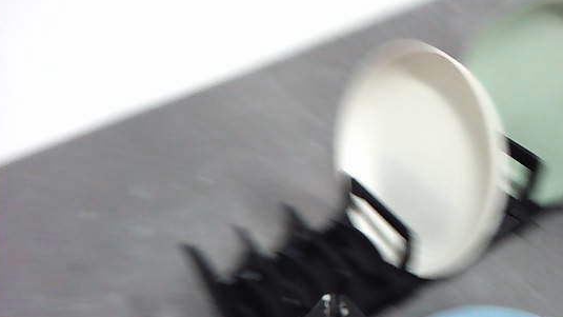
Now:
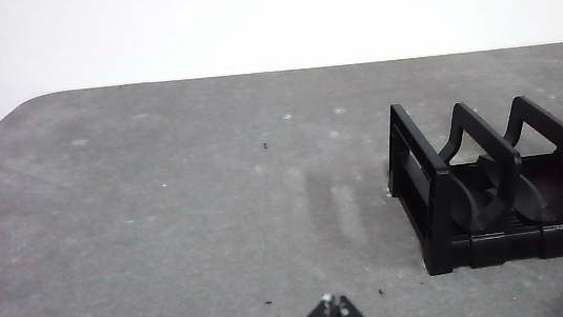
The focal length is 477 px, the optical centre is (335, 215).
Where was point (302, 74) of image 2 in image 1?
[91, 141]
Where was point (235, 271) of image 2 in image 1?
out of view
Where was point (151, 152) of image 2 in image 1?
out of view
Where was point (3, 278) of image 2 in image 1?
out of view
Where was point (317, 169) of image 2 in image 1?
[136, 287]
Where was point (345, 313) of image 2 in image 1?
on the gripper
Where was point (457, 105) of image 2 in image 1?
[240, 227]
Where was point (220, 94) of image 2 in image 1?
[8, 196]
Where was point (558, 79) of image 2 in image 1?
[331, 101]
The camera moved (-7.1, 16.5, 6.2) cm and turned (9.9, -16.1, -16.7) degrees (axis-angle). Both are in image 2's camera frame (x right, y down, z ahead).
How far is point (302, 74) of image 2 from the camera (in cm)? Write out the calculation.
Match in image 1: (91, 141)
Lens distortion: small
With the camera's turn undone = (91, 141) rotated by (-9.9, 16.1, 16.7) degrees = (260, 185)
Shift in y = 185 - 74 = 111 px
Pixels from centre = 185 - 215 = -30 px
Depth = (focal length * move down - pixels from centre * move ahead) / shift = (477 * 16.5 - (-30) * 6.2) / 111 = (7870.5 - (-186)) / 111 = 8056.5 / 111 = 72.6 cm
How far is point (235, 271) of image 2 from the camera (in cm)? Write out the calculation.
Match in image 1: out of view, so can't triangulate
Depth ≈ 33.6 cm
